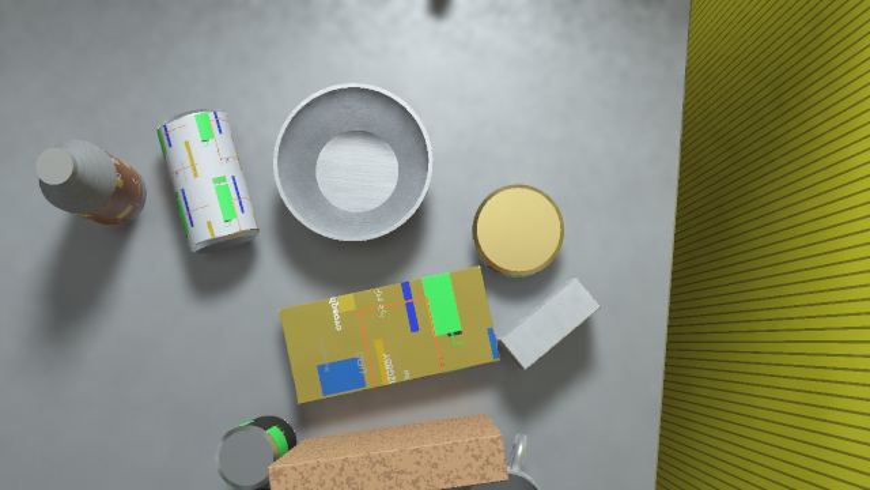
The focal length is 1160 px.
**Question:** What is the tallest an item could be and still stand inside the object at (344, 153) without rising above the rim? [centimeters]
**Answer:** 5.8

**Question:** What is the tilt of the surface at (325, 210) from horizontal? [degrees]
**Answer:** 47

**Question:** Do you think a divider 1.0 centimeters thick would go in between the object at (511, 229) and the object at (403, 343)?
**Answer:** no

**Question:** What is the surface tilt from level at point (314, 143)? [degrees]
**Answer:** 46

